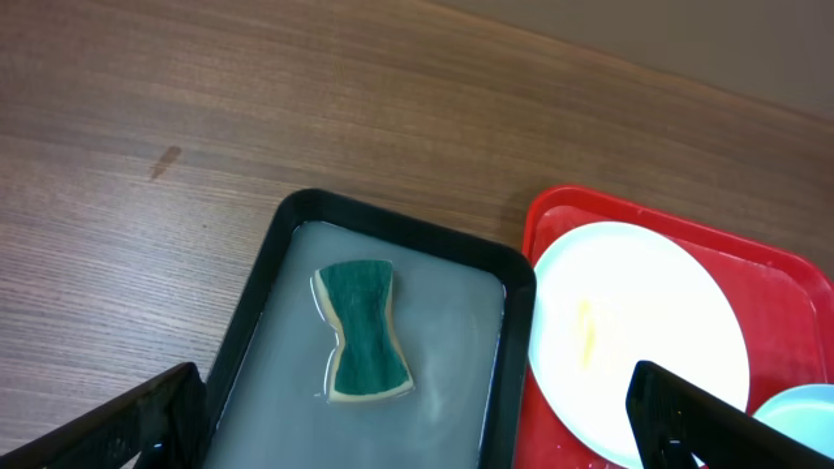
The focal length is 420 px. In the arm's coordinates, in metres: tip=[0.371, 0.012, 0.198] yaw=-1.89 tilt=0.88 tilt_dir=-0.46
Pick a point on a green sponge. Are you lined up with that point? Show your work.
Green sponge: at (361, 331)
Spot straight below the gripper: (362, 406)
Offset right in the image ≈ -0.005 m
Offset up in the image ≈ 0.045 m
Image right, in the arm's axes = (cos(yaw), sin(yaw)) = (cos(-1.89), sin(-1.89)) = (-0.314, -0.949)
Image up, in the arm's axes = (-sin(yaw), cos(yaw)) = (0.949, -0.314)
Move = offset right * image right + offset up * image up = -0.005 * (-0.314, -0.949) + 0.045 * (0.949, -0.314) = (0.044, -0.009) m
Goal = tip + move = (0.371, 0.012) + (0.044, -0.009) = (0.415, 0.003) m
Distance to move = sqrt(0.044^2 + (-0.009)^2) = 0.045 m
Lined up (within 0.02 m)? 0.045 >= 0.02, so no
